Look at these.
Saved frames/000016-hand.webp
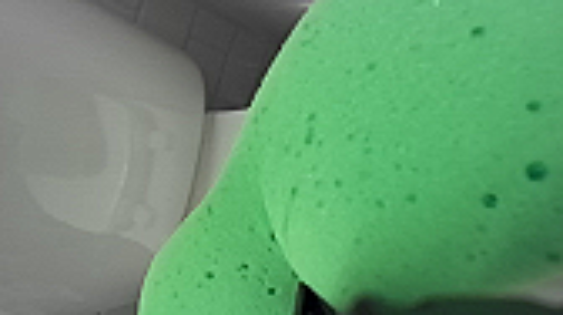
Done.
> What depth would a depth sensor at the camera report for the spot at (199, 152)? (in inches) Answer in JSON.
{"value_in": 14.2}
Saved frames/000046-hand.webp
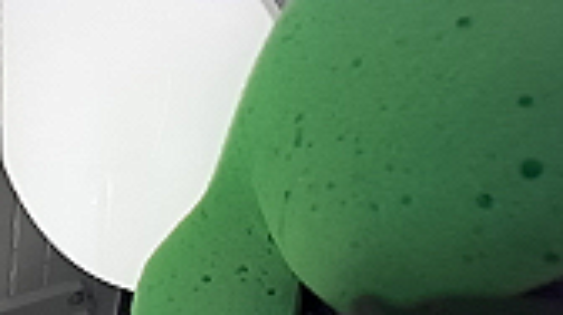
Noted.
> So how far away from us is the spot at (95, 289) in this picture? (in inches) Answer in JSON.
{"value_in": 40.3}
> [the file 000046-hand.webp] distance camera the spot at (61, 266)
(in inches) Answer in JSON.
{"value_in": 35.0}
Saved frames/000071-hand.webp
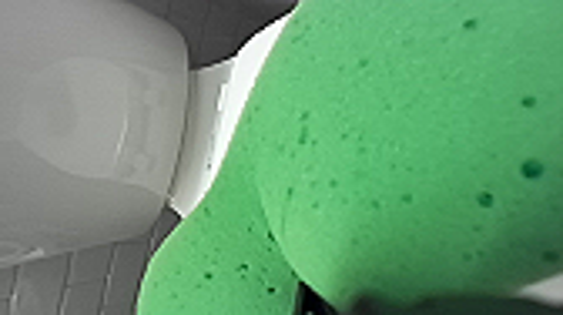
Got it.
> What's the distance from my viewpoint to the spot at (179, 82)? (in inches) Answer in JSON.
{"value_in": 16.3}
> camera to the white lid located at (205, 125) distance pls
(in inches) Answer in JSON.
{"value_in": 16.5}
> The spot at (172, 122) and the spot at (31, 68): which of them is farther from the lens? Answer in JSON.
{"value": "spot at (172, 122)"}
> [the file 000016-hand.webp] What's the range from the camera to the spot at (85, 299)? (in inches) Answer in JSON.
{"value_in": 13.0}
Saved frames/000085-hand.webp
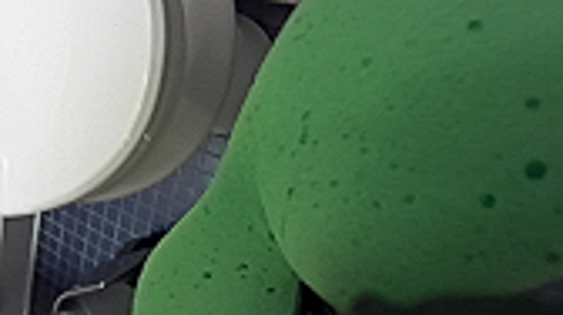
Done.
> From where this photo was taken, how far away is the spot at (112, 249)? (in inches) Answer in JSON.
{"value_in": 34.4}
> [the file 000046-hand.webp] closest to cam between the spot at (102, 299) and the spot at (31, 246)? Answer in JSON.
{"value": "spot at (31, 246)"}
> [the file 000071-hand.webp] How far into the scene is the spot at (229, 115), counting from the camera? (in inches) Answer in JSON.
{"value_in": 12.8}
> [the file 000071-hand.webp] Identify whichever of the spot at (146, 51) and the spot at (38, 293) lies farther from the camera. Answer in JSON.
{"value": "spot at (38, 293)"}
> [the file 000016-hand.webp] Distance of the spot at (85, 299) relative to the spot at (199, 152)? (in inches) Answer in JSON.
{"value_in": 8.3}
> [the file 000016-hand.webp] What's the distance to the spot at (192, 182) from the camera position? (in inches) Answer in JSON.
{"value_in": 14.2}
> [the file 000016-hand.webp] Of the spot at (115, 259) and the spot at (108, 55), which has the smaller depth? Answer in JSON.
{"value": "spot at (108, 55)"}
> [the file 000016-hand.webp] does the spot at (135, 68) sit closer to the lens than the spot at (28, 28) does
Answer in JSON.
{"value": false}
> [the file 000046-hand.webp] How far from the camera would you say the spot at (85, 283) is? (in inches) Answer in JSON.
{"value_in": 38.5}
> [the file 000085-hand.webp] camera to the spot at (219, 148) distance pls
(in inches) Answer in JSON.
{"value_in": 28.1}
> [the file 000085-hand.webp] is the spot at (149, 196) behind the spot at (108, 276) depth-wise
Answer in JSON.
{"value": true}
